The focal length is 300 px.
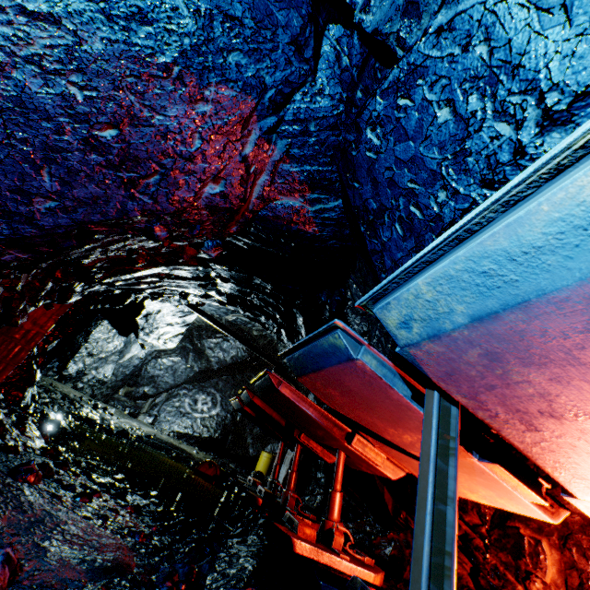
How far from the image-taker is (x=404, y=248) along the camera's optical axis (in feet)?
5.61

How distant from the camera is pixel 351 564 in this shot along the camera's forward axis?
4.53 metres

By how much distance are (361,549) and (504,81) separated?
905 cm

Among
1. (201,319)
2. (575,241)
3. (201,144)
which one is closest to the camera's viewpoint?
(575,241)

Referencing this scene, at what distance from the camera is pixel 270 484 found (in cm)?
935

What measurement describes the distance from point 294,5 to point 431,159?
1.45m

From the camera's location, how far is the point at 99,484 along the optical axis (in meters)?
3.90

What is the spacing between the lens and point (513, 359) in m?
1.43

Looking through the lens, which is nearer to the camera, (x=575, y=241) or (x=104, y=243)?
(x=575, y=241)

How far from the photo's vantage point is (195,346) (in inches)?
654

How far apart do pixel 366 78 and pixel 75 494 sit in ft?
15.9

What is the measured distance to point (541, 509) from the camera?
9.61ft

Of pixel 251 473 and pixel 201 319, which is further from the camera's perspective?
pixel 201 319

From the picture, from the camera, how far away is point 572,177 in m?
0.93

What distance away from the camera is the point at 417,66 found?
4.13ft

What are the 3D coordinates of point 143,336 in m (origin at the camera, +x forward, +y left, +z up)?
(11.10, 5.71, -1.58)

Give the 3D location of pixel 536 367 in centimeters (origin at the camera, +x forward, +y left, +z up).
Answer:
(138, -113, -34)

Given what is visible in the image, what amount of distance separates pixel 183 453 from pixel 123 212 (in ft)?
39.1

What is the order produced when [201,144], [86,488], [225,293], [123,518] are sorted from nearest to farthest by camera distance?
[201,144] < [123,518] < [86,488] < [225,293]

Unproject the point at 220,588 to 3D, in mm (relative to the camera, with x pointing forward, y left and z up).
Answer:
(2479, 624, -2467)

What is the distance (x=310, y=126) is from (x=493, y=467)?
3472 mm

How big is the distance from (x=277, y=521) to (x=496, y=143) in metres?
6.45

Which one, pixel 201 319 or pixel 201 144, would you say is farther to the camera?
pixel 201 319
